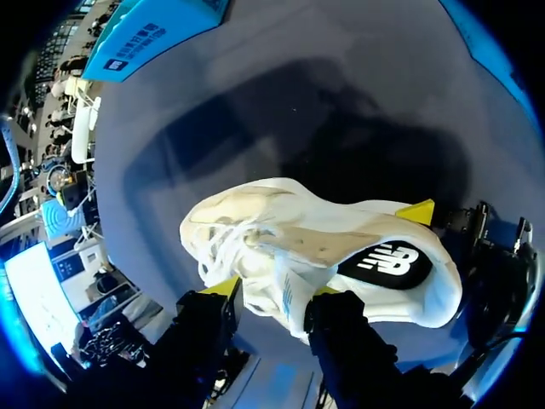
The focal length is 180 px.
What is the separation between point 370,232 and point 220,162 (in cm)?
18.9

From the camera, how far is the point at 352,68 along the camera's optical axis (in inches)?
5.44

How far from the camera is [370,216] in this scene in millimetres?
115

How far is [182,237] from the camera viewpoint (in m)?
0.18

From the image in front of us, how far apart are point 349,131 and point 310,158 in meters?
0.05

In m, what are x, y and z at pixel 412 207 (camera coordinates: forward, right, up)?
(0.121, 0.123, 0.001)

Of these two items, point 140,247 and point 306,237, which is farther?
point 140,247

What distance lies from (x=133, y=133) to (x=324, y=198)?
0.40 m

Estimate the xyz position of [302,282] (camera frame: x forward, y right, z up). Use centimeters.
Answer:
(9.6, 1.8, -4.2)

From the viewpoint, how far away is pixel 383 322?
195 mm

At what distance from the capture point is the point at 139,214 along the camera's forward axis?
0.32 m

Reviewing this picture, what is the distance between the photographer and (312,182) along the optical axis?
18.9 cm

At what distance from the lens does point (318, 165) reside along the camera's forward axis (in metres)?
0.18

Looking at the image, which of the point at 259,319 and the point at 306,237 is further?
the point at 259,319

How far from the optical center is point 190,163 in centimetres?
23.7

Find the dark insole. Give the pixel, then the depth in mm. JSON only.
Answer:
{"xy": [387, 265], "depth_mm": 142}

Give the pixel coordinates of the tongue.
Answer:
(285,285)

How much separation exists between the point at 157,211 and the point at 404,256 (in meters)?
0.38

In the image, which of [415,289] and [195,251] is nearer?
[415,289]
